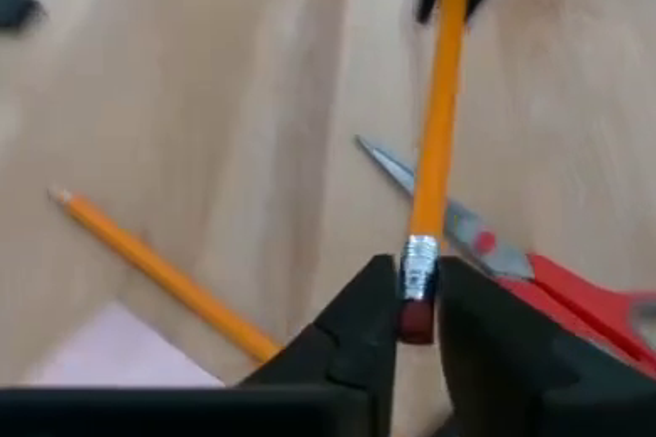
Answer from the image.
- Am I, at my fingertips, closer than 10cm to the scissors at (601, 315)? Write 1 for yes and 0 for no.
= 0
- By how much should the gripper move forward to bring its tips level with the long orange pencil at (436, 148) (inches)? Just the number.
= 1.0
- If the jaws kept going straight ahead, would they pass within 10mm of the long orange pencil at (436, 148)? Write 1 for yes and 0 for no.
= 0
